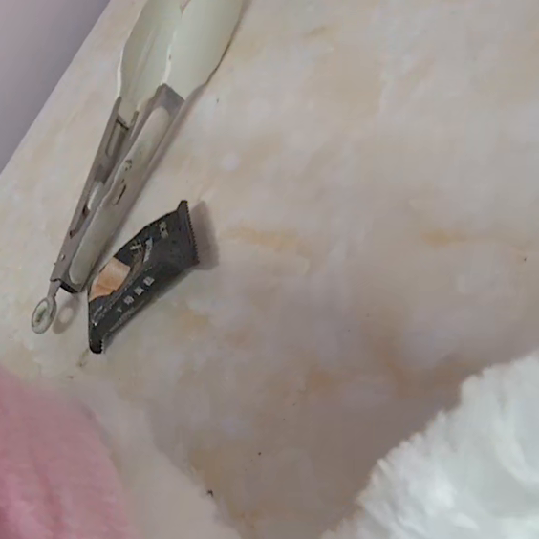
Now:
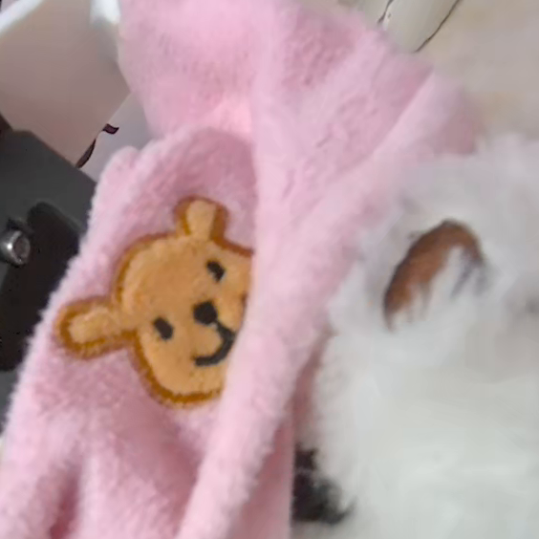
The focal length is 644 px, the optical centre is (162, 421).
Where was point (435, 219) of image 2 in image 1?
moved
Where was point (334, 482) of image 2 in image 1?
moved
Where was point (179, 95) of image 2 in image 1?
moved
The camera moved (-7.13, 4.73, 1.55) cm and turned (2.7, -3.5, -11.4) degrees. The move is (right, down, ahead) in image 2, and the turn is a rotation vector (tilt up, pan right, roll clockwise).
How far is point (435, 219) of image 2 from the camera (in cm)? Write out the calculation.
Same point in image 1: it moved, so can't triangulate
Depth ≈ 7.7 cm
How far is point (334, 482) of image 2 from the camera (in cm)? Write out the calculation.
Same point in image 1: it moved, so can't triangulate
Depth ≈ 8.6 cm
